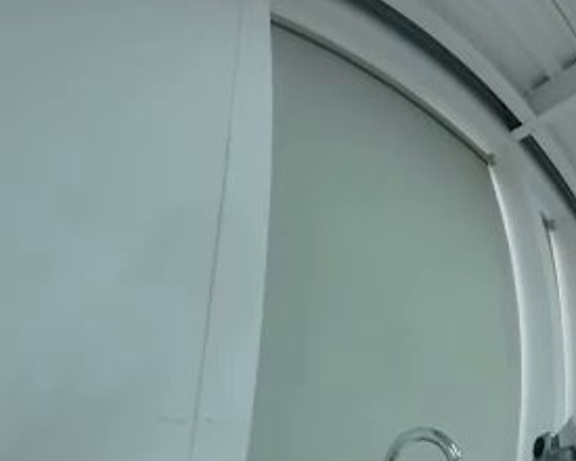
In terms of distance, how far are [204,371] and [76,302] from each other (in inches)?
8.59

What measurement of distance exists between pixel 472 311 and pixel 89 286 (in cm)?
129.8

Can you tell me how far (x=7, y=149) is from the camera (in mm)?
422

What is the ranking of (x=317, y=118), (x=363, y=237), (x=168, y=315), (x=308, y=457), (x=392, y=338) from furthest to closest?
(x=317, y=118), (x=363, y=237), (x=392, y=338), (x=308, y=457), (x=168, y=315)

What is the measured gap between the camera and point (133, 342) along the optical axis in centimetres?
38.9

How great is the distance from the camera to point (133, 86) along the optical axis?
0.611 metres

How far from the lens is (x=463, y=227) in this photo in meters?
1.395

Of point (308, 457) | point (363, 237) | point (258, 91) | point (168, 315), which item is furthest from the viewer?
point (363, 237)

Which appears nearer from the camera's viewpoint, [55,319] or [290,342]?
[55,319]

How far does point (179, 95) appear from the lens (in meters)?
0.657

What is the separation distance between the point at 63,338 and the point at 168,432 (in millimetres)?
206

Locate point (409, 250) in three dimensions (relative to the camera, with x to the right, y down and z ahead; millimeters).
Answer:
(396, 50, 1088)

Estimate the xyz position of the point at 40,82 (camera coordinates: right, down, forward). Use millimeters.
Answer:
(-436, -330, 515)

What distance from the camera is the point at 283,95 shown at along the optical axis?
109.2 centimetres

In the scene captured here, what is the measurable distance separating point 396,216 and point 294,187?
40.4 centimetres

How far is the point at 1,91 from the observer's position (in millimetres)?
466

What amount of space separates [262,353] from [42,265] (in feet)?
1.541

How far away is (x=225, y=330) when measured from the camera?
1.550 ft

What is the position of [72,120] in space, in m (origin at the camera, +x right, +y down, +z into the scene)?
(-0.361, -0.227, 0.508)

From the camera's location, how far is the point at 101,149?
20.01 inches

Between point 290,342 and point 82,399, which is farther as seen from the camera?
point 290,342

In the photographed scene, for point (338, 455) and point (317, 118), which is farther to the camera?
point (317, 118)

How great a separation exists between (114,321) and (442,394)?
100.7 cm
